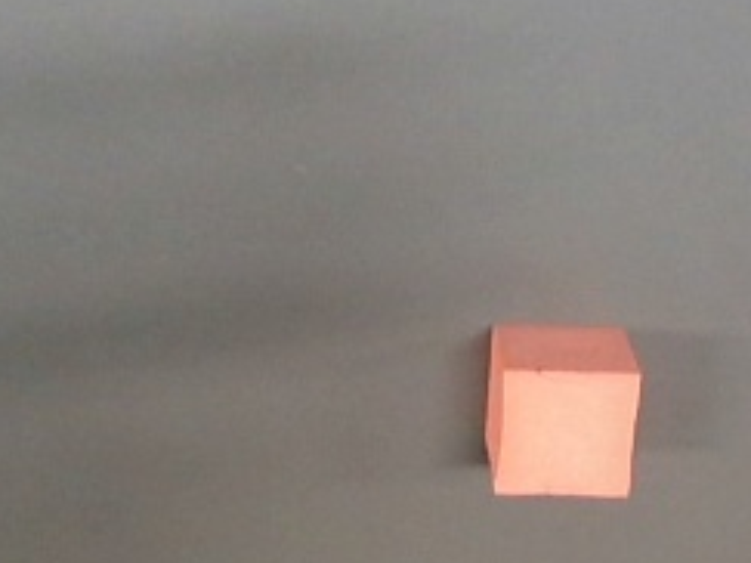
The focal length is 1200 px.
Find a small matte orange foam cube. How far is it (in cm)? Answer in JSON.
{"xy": [564, 385], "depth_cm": 51.5}
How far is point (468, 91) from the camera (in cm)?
53.1
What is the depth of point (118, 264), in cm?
55.3
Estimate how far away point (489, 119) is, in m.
0.536
